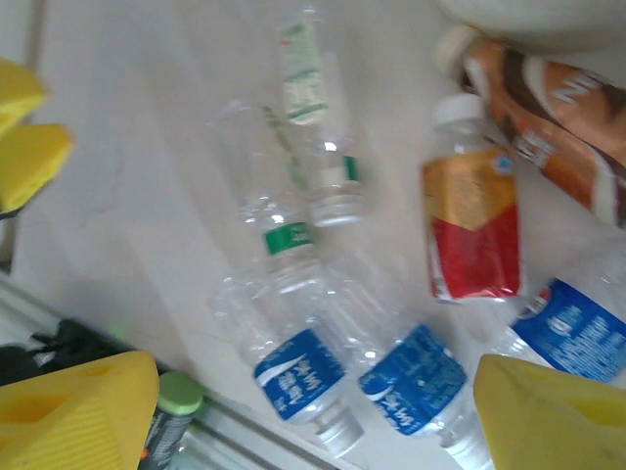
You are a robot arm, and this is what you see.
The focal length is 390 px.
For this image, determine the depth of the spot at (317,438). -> 33.8 centimetres
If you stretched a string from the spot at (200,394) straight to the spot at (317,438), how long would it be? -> 12.8 centimetres
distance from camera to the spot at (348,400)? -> 32.4 centimetres
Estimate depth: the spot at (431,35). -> 29.3 centimetres
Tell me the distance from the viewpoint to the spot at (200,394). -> 38.5 centimetres
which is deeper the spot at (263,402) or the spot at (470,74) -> the spot at (263,402)
